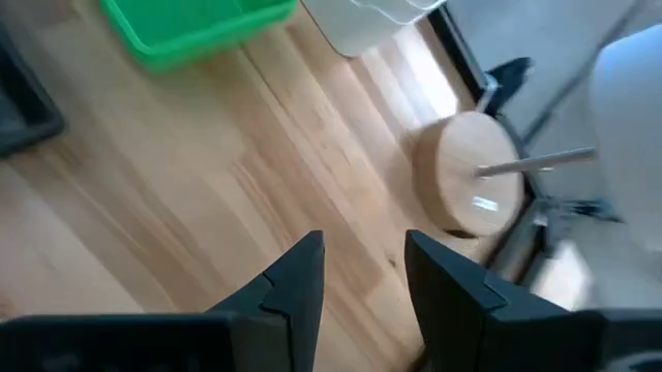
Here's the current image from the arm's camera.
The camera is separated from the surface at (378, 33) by 11 inches.
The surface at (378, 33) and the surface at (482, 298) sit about 11 inches from each other.
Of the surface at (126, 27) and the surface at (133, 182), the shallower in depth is the surface at (126, 27).
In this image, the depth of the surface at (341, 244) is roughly 12 inches.
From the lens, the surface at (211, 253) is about 10 inches away.
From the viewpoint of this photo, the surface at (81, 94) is 9 inches away.
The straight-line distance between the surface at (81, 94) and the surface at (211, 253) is 6 inches.
